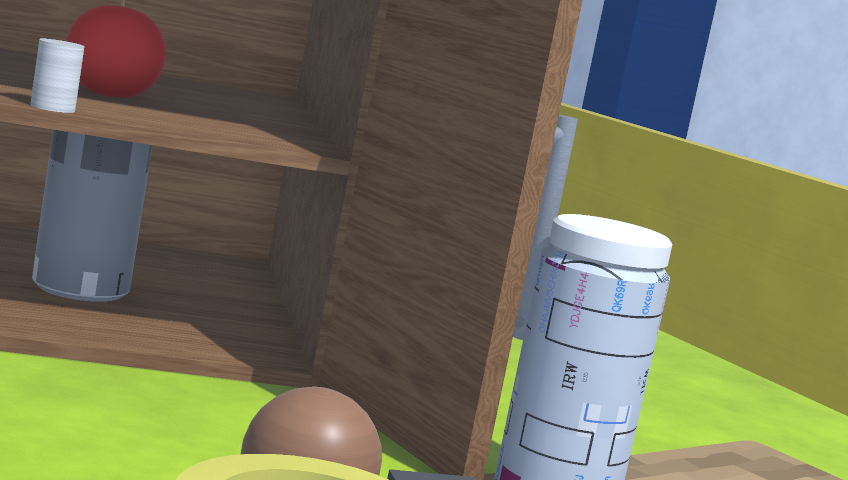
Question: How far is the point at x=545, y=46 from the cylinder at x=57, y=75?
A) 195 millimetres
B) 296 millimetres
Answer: B

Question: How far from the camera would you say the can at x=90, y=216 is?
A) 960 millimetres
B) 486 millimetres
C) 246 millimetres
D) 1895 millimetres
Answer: A

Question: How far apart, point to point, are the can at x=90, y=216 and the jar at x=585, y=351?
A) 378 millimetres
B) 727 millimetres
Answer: A

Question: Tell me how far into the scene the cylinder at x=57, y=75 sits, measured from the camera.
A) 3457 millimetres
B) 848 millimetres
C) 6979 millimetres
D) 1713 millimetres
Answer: B

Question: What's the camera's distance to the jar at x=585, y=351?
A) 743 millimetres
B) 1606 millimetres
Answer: A

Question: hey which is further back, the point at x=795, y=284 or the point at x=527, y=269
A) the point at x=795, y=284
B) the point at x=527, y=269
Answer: A

